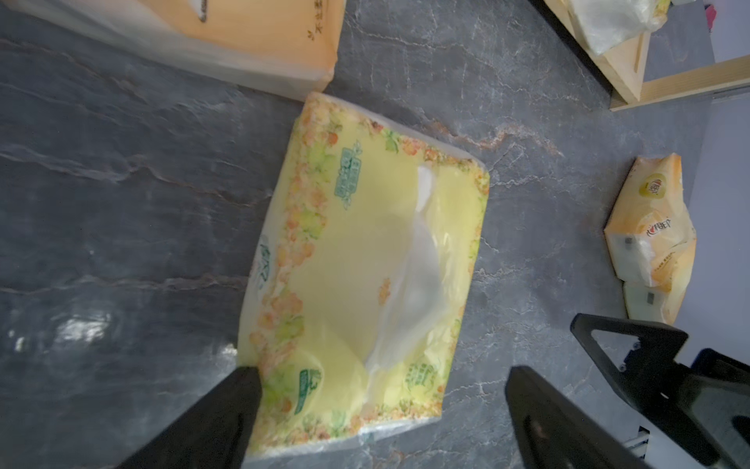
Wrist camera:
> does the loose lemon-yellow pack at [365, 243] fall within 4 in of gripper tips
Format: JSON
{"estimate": true}
